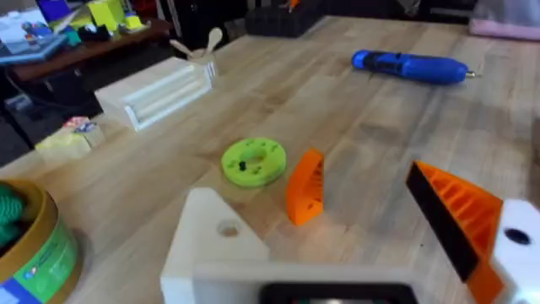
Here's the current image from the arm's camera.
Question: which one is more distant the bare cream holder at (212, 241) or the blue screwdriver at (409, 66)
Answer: I'd go with the blue screwdriver.

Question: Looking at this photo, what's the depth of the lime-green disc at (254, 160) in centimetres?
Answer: I'd say 44.6 cm.

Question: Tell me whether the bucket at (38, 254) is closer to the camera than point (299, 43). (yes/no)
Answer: Yes

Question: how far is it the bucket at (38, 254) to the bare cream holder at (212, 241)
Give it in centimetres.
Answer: ~25.1 cm

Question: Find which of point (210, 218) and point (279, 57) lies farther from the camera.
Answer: It would be point (279, 57).

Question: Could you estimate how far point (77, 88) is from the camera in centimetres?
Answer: I'd say 139.8 cm.

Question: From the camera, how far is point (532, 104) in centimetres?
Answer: Point (532, 104) sits about 49.2 cm away.

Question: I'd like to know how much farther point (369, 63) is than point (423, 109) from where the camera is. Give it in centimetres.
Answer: Point (369, 63) is farther by 11.0 cm.

